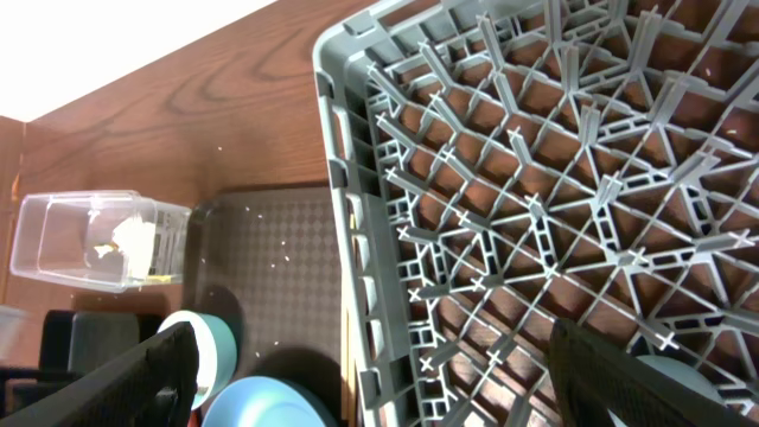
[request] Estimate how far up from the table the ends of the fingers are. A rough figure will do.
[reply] 30cm.
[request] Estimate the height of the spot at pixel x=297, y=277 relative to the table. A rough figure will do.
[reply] 0cm.
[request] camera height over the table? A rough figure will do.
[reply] 39cm.
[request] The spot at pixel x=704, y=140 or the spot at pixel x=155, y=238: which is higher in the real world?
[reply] The spot at pixel x=155, y=238.
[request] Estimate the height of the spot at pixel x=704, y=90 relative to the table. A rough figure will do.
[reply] 2cm.
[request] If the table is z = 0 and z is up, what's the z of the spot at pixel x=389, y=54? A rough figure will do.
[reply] 3cm.
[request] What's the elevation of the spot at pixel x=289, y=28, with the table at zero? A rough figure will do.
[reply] 0cm.
